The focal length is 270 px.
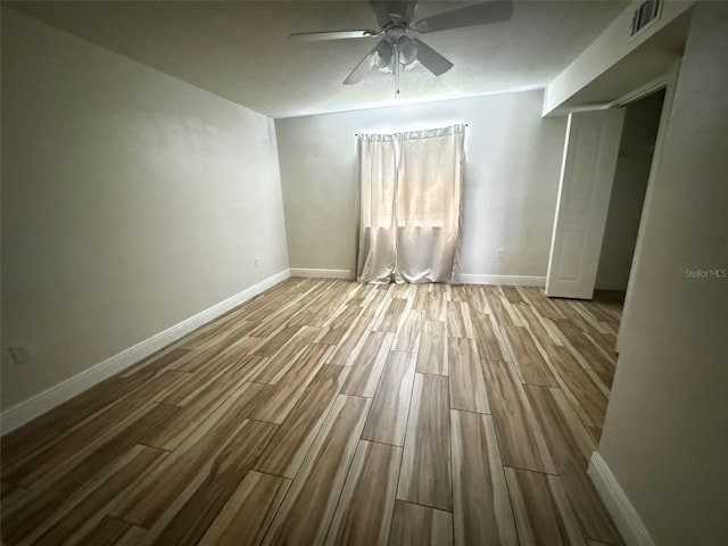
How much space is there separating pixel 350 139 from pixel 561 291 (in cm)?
319

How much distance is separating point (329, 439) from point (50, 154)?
7.65 feet

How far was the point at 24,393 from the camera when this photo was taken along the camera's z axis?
1.56 m

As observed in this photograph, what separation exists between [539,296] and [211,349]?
3.54 m

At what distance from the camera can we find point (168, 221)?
7.73 feet

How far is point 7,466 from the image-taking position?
1.32 m

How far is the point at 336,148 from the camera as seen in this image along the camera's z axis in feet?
11.9

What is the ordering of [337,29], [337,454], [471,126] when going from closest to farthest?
1. [337,454]
2. [337,29]
3. [471,126]

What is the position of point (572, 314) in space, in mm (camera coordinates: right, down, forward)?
(2130, 424, 2740)

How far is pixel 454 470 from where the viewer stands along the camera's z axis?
125 cm

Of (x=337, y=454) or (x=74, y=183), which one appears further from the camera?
(x=74, y=183)

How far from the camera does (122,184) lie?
1.99 m

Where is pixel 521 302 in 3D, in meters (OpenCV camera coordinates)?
(1.79, 0.33, 3.06)

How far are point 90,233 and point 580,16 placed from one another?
340cm

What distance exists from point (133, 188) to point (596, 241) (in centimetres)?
438

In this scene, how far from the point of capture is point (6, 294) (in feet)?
4.82

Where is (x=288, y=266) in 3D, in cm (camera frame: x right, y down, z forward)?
(-120, -10, 426)

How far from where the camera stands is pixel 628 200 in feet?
10.1

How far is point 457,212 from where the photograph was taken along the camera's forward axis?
336 cm

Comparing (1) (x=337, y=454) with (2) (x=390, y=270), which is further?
(2) (x=390, y=270)

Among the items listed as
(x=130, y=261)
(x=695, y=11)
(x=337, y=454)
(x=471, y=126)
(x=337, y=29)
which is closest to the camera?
(x=695, y=11)

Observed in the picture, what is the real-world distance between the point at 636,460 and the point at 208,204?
11.2ft

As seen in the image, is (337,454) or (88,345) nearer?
(337,454)
